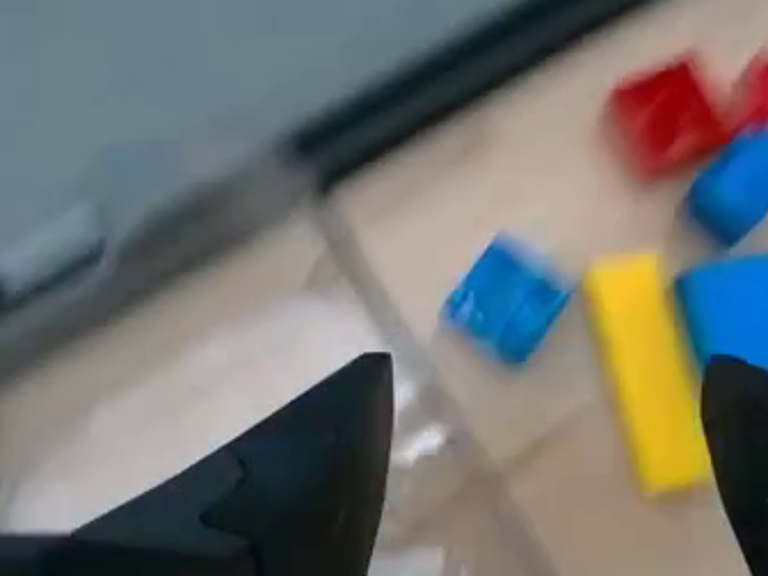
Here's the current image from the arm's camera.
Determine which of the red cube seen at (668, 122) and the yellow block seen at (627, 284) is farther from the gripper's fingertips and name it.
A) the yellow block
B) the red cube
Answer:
B
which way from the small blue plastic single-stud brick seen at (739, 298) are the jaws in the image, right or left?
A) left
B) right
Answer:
A
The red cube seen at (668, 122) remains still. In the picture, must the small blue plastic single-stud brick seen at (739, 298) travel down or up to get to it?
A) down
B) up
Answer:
B
